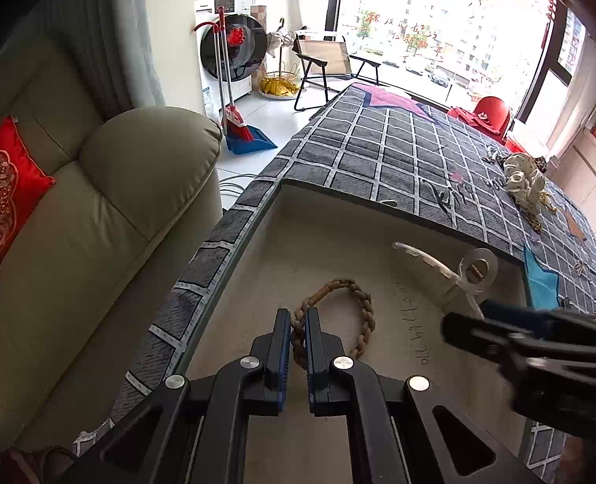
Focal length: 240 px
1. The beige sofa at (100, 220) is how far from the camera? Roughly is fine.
I'd say 28cm.
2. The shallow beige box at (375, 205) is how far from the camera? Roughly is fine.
I'd say 15cm.
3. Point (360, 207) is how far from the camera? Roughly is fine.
I'd say 16cm.
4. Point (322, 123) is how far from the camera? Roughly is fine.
I'd say 29cm.
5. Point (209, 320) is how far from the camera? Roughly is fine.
I'd say 11cm.
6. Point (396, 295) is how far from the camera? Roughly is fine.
I'd say 15cm.
